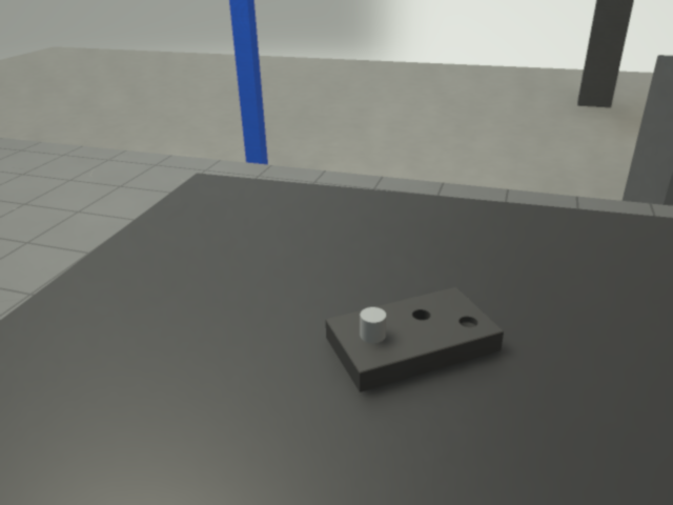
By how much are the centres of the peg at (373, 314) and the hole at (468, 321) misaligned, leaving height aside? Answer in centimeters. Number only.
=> 5.5
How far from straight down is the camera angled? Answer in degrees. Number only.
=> 61
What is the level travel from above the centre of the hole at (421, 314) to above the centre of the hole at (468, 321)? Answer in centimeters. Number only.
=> 2.6
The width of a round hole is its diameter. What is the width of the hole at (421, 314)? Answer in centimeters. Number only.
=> 1.1
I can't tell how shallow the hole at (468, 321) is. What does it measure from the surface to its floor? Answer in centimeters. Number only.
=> 0.4
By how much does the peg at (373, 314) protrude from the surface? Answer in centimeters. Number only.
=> 1.4
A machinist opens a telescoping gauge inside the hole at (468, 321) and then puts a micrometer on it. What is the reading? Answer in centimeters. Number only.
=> 1.1
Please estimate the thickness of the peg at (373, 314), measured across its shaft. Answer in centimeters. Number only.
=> 1.4
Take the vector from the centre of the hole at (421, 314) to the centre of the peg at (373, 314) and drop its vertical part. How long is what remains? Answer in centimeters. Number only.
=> 3.4
